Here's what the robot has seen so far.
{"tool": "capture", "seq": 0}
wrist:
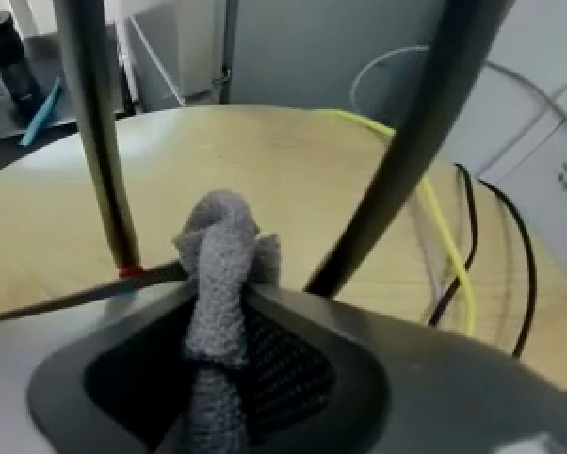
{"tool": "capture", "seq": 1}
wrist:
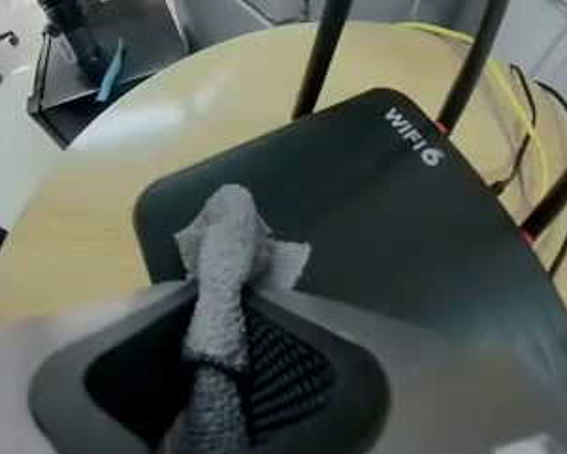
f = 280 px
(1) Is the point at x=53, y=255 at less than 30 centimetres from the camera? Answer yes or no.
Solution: Yes.
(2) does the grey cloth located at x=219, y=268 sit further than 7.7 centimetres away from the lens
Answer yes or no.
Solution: Yes.
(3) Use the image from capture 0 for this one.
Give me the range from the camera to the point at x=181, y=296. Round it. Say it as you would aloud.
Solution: Ten centimetres.
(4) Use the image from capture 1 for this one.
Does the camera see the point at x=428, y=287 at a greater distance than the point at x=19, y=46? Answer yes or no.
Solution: No.
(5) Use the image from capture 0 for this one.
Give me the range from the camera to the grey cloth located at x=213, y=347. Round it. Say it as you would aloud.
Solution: Nine centimetres.
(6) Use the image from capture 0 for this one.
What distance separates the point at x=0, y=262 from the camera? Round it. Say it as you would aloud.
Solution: Thirteen centimetres.
